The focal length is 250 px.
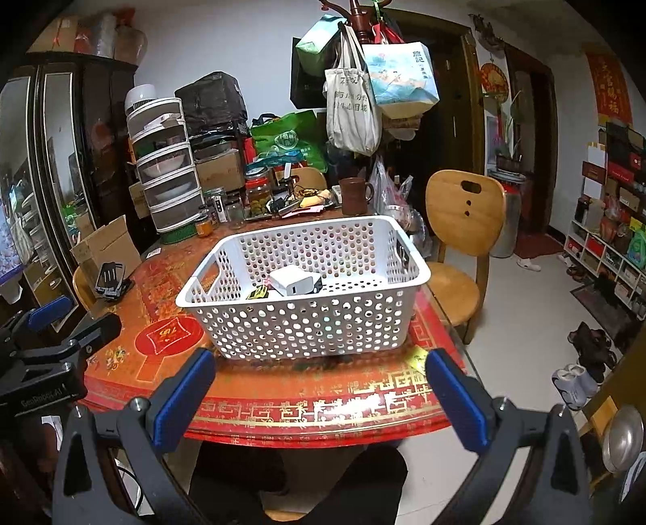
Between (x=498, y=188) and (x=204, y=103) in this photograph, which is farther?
(x=204, y=103)

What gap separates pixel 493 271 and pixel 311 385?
6.545 ft

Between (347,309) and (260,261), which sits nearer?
(347,309)

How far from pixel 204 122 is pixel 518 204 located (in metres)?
2.477

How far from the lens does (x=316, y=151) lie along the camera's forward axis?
1.258 m

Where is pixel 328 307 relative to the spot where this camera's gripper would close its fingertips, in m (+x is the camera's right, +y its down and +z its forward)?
(0.008, -0.005, 0.134)

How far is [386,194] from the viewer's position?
1007 millimetres

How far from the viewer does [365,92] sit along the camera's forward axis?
2.531 ft

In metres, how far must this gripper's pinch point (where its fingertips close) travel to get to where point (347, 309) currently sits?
0.135

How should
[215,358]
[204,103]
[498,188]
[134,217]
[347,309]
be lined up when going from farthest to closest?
[134,217], [204,103], [498,188], [215,358], [347,309]

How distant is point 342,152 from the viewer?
4.254ft

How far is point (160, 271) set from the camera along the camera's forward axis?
67.2 centimetres

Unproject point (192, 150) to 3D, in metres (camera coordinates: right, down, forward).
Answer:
(-0.688, -0.693, 1.090)

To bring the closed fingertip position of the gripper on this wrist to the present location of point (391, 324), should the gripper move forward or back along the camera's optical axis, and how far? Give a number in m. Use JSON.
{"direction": "forward", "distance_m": 0.153}

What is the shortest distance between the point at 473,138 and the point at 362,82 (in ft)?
4.698

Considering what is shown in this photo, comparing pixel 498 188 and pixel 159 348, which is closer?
pixel 159 348

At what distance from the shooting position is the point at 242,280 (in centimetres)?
46.3

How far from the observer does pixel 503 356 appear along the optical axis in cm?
103.8

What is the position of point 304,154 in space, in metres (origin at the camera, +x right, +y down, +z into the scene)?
(-0.085, -0.678, 1.241)

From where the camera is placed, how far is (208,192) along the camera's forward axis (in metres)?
0.904

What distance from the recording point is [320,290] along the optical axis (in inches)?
17.61

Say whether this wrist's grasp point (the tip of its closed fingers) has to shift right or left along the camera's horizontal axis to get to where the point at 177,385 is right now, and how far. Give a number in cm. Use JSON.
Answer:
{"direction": "left", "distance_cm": 5.6}

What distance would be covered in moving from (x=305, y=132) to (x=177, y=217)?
2.698 feet

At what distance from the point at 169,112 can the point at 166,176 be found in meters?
0.258

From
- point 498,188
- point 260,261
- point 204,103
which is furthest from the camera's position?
point 204,103

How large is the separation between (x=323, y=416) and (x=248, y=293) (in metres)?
0.289

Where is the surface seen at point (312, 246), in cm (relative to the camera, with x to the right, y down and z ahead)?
(-1.3, -5.7, 44.5)
